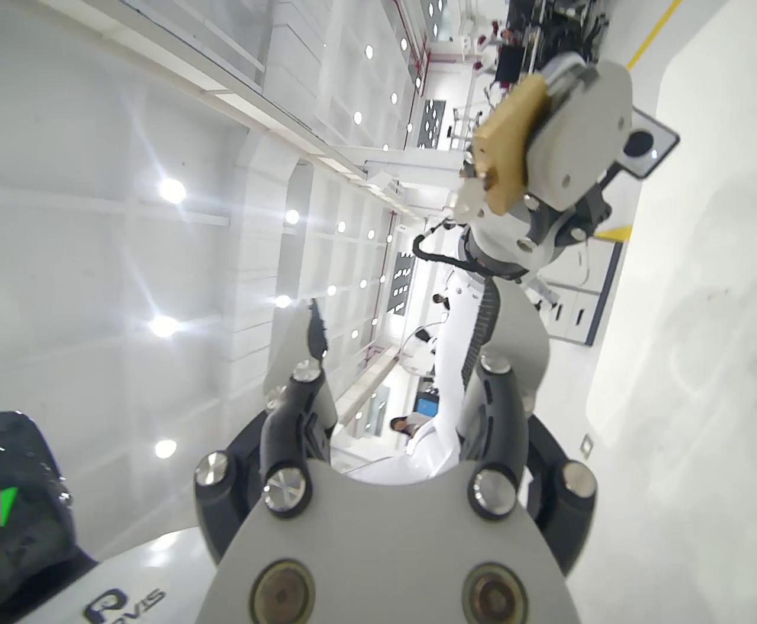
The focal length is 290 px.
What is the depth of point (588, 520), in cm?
6.9
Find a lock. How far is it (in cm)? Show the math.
Position in the image: (510, 146)
Endpoints: (473, 133), (525, 146)
Span in pixels = sqrt((525 - 473)^2 + (146 - 133)^2) = 54 px
Physical span: about 2.7 cm
Distance from the camera = focal length * physical span / span in pixels = 290 * 2.7 / 54 = 14.5 cm
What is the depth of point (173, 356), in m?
3.698
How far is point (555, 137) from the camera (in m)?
0.126
